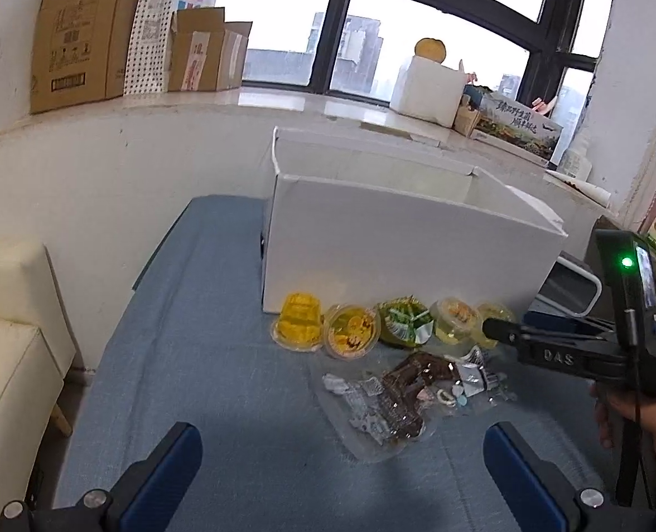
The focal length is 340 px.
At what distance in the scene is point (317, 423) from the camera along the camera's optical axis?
8.00 inches

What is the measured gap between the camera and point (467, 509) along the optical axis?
0.521 ft

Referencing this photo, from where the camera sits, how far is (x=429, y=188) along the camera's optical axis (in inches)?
18.09

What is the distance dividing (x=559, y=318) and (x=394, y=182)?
0.887 ft

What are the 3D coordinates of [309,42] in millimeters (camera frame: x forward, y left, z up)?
(909, 64, 707)

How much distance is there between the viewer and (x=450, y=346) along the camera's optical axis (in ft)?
0.949

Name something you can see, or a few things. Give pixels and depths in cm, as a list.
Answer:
- open white box [408, 252]: 27.0 cm

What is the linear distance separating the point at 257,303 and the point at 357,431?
14.3 centimetres

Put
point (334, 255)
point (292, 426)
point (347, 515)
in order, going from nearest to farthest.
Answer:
point (347, 515), point (292, 426), point (334, 255)

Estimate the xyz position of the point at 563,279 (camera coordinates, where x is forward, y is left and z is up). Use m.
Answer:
(0.382, -0.313, -0.006)

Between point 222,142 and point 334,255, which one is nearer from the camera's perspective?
point 334,255

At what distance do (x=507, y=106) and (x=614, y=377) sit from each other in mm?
872

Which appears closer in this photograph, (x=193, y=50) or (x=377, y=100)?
(x=193, y=50)

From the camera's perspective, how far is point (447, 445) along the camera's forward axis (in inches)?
7.86

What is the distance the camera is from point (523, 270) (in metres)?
0.301

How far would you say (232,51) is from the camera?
716mm

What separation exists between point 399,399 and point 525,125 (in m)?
0.933

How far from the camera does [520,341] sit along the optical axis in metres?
0.204
